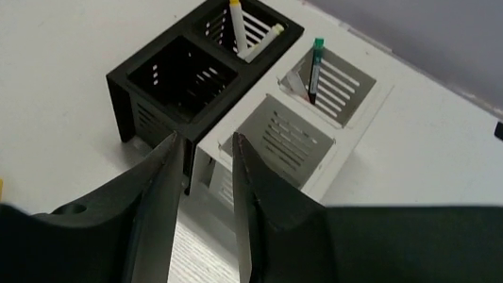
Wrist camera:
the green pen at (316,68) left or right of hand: Right.
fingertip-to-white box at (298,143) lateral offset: Right by 3.2 inches.
